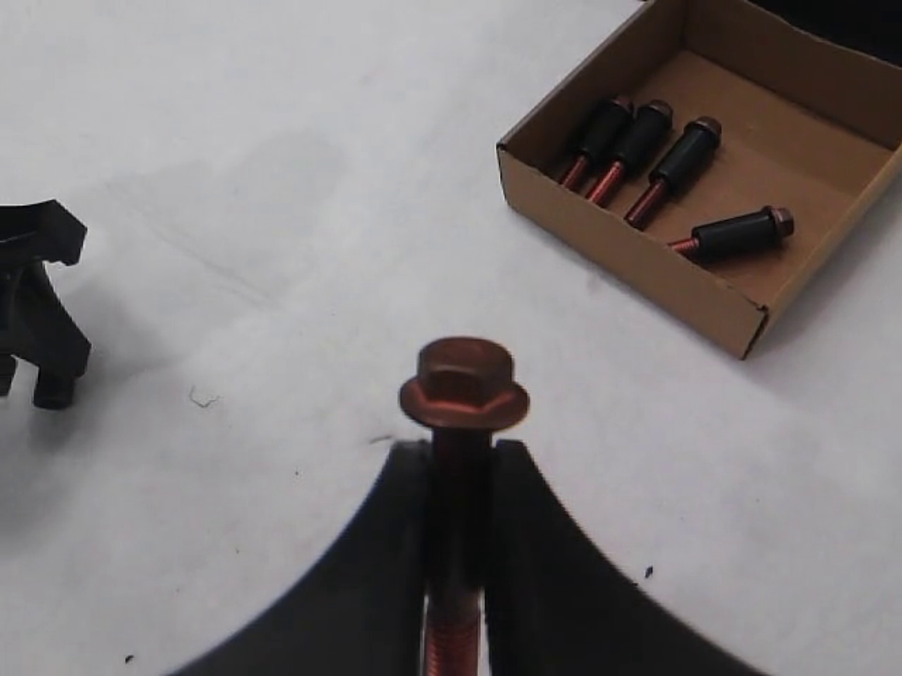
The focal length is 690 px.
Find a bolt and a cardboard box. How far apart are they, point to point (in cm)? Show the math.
Bolt: pixel (465, 395), depth ≈ 10.0 cm
Cardboard box: pixel (806, 106), depth ≈ 38.0 cm
Gap across the image ≈ 22.6 cm
Depth gap = 38.0 − 10.0 = 28.0 cm
Total distance = √(gap across the image² + depth gap²) = √(22.6² + 28.0²) = 36.0 cm
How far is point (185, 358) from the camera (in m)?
0.370
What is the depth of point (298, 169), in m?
0.420
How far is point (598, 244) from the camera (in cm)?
34.0
